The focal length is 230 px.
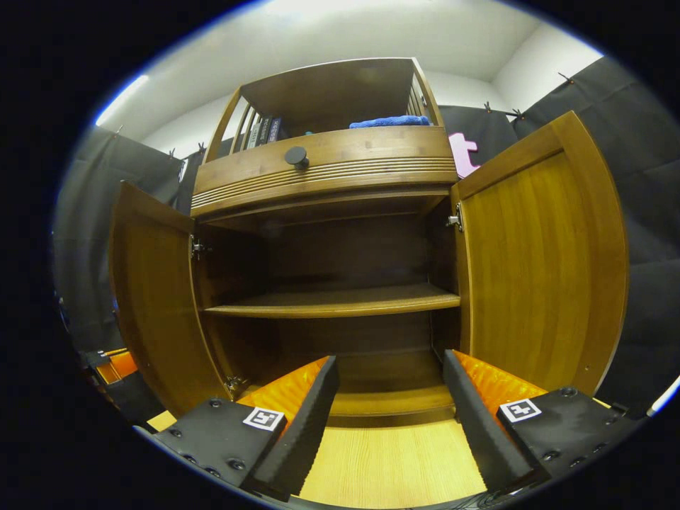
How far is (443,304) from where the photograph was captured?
370mm

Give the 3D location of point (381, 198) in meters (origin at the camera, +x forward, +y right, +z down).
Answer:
(0.414, 0.076, -0.122)

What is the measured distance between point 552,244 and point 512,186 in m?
0.098

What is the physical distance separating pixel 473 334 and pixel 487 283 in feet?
0.392

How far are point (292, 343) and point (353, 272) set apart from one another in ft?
1.348

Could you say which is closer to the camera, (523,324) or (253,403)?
(253,403)

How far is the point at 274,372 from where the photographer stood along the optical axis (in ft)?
2.145

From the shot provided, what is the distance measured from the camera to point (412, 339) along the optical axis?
749 millimetres

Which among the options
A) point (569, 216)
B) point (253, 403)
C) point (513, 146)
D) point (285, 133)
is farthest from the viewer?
point (285, 133)

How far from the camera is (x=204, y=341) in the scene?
1.460 ft

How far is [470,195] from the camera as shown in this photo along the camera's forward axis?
0.307 m

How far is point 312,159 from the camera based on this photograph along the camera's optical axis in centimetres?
41.8

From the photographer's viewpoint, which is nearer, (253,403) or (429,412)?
(253,403)

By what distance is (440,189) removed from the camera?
1.244ft

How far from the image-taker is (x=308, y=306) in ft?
1.507

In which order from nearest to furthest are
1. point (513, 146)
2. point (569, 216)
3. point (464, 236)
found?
point (569, 216)
point (513, 146)
point (464, 236)

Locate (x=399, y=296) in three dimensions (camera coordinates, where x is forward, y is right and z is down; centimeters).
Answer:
(48.1, 13.0, 10.4)

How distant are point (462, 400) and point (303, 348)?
0.839 meters

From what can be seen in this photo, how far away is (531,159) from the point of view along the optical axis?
0.501ft

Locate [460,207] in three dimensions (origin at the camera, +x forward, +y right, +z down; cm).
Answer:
(34.4, 20.3, -9.6)

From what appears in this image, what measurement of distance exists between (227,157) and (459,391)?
2.042 ft

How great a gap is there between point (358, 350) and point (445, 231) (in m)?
0.600

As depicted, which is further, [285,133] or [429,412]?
[285,133]
